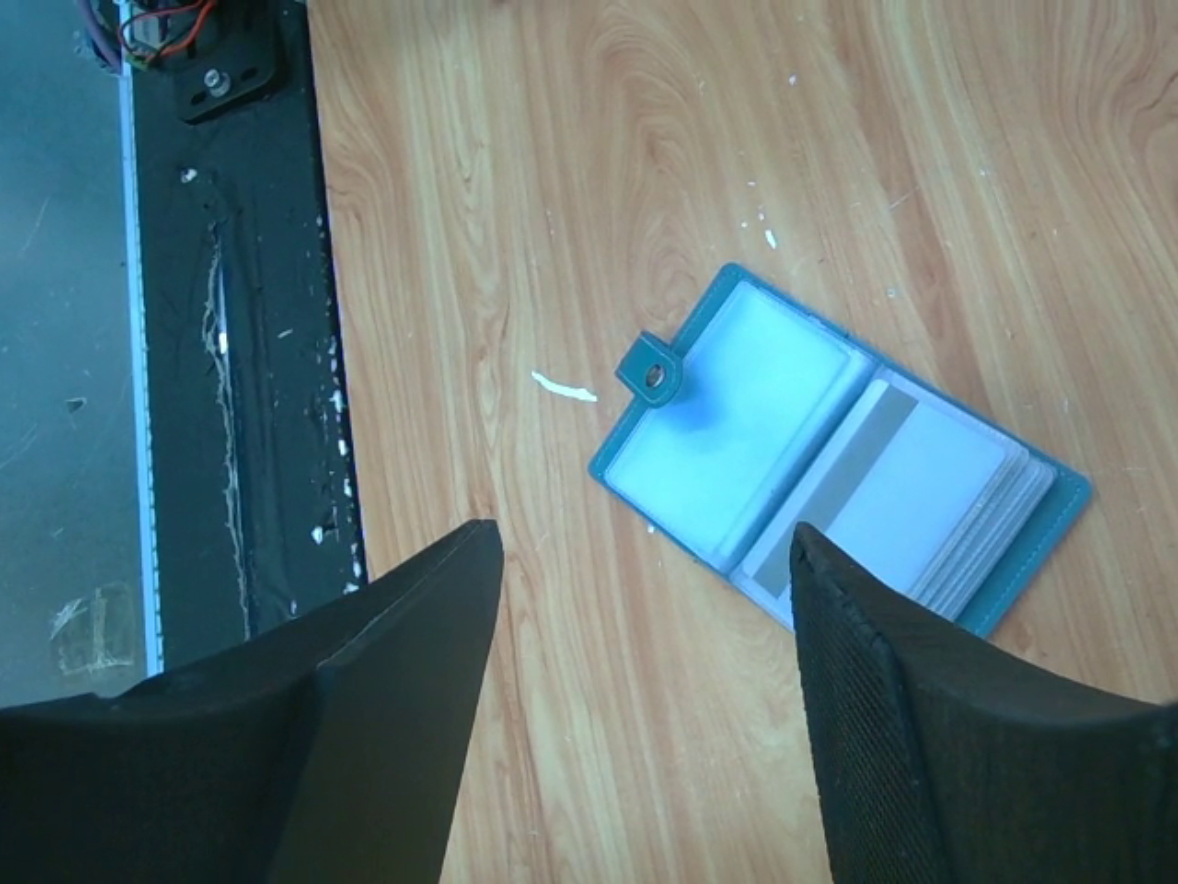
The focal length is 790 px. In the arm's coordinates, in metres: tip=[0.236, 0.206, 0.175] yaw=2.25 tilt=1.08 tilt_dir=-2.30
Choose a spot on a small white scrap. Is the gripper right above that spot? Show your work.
Small white scrap: pixel (580, 395)
Spot straight below the gripper: (766, 567)
Gap right in the picture ≈ -0.080 m
Gap up in the picture ≈ 0.074 m
Picture right, in the arm's axes = (cos(yaw), sin(yaw)) = (cos(2.25), sin(2.25)) = (-0.628, 0.778)
Picture up, in the arm's axes = (-sin(yaw), cos(yaw)) = (-0.778, -0.628)
Move = gap right * picture right + gap up * picture up = -0.080 * (-0.628, 0.778) + 0.074 * (-0.778, -0.628) = (-0.007, -0.109) m
New position = tip + move = (0.236, 0.206) + (-0.007, -0.109) = (0.229, 0.097) m
Distance to move = sqrt((-0.007)^2 + (-0.109)^2) = 0.109 m
Lined up (within 0.02 m)? 0.109 >= 0.02, so no
